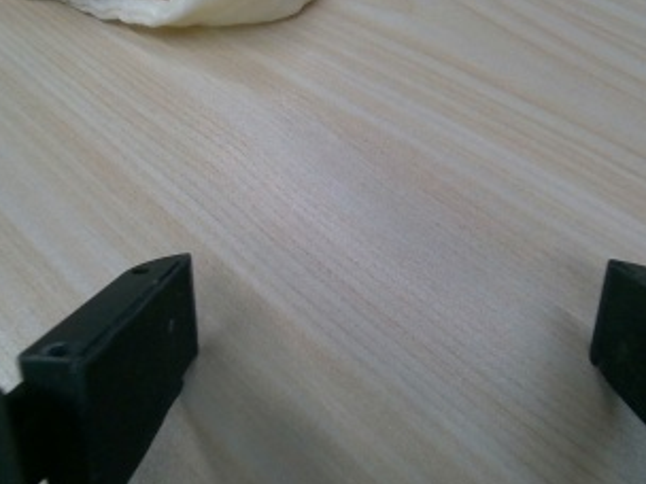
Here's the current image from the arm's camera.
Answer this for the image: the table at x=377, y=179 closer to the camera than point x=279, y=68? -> yep
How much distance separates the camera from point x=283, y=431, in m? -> around 0.093 m
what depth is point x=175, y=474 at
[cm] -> around 9.0 cm
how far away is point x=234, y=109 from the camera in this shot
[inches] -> around 5.3 in
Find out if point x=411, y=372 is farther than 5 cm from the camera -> yep
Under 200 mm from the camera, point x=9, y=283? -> yep
